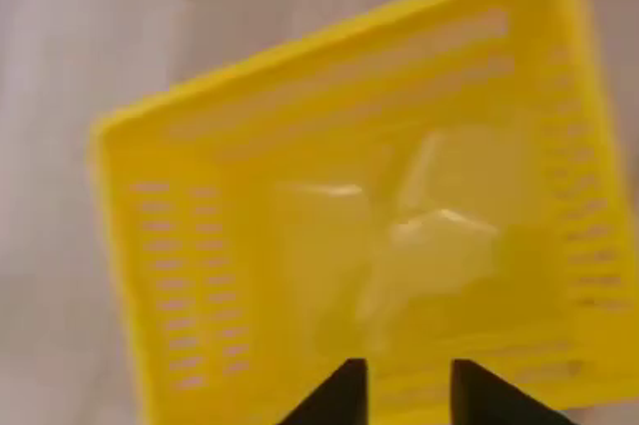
Prompt: How far left/right, up/down and in/out from the fingertips is the yellow basket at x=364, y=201?
Response: 0.9 cm to the left, then 1.6 cm up, then 11.0 cm forward.

